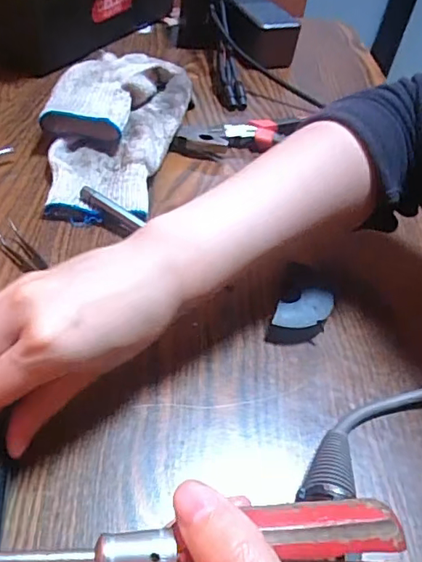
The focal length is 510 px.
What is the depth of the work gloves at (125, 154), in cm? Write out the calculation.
Opposite edges: (100, 54), (100, 221)
Physical size: about 15.1 cm
Size in pixels = 221 - 54 = 167 px
Depth = focal length * physical size / size in pixels = 510 * 15.1 / 167 = 46.1 cm
